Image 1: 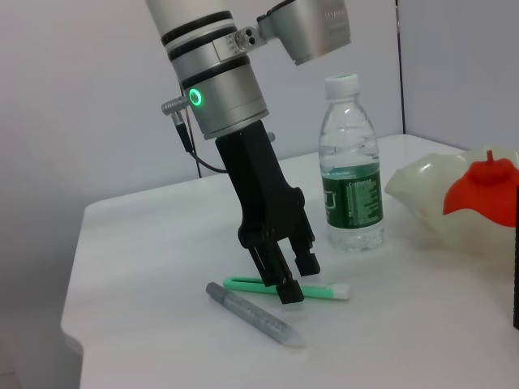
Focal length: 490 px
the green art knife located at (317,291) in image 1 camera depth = 0.434 m.
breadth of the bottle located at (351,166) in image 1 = 0.058 m.
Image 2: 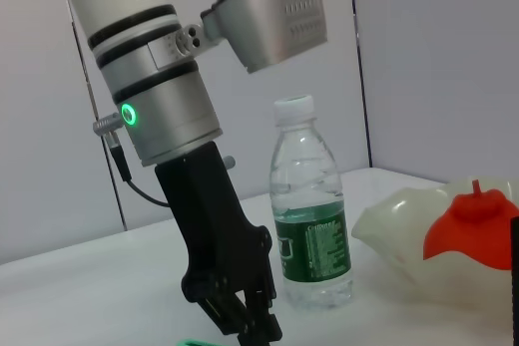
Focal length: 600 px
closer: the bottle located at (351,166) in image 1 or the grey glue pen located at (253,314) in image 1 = The grey glue pen.
